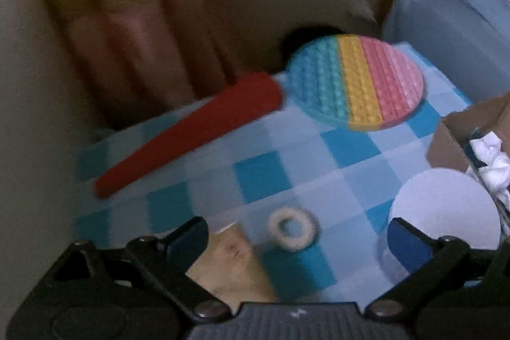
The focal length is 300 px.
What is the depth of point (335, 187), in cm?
30.9
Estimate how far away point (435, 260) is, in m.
0.078
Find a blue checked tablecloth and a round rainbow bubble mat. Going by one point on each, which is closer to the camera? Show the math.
Blue checked tablecloth: at (261, 173), depth ~ 32.6 cm
Round rainbow bubble mat: at (355, 80), depth ~ 39.2 cm
Compare the depths: 32.6 < 39.2
Closer: blue checked tablecloth
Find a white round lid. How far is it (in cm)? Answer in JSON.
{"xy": [446, 205], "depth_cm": 21.3}
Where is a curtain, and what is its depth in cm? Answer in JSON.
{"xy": [113, 0], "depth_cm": 29.6}
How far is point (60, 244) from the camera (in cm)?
24.3
